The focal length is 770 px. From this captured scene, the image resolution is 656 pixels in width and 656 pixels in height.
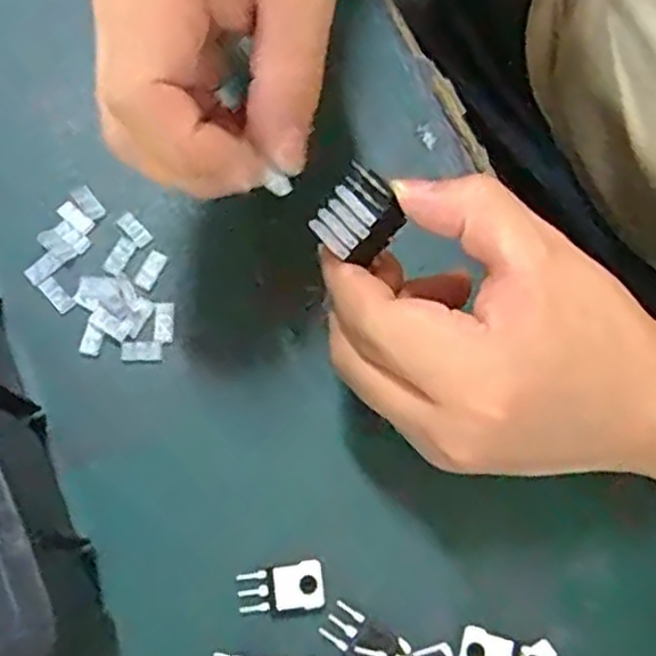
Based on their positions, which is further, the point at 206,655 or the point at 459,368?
the point at 206,655

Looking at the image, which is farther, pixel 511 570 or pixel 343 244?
pixel 511 570

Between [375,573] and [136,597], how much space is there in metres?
0.086

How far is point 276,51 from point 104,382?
0.481 ft

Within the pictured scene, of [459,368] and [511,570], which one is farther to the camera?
[511,570]

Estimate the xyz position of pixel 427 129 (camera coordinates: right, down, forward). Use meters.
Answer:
(0.044, -0.088, 0.336)

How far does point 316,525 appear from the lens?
29.1 centimetres

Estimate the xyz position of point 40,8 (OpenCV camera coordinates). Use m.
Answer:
(-0.452, -0.502, 1.187)

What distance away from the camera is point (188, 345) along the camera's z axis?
31.1 centimetres

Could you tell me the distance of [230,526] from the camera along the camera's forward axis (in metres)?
0.292

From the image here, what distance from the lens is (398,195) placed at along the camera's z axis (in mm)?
253

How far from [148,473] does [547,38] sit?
0.355m

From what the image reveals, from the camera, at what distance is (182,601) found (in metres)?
0.283

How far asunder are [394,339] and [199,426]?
0.102m

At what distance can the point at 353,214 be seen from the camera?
0.844ft

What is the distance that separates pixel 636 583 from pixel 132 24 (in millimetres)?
255

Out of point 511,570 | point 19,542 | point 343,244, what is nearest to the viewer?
point 19,542

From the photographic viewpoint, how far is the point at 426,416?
23.8 cm

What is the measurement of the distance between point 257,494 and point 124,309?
91 millimetres

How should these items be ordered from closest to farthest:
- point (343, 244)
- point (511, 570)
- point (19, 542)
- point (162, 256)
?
point (19, 542) → point (343, 244) → point (511, 570) → point (162, 256)

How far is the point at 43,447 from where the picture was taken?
11.77 inches

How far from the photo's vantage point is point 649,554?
0.286 metres

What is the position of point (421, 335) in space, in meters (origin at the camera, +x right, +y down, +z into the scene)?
(0.029, 0.002, 0.237)
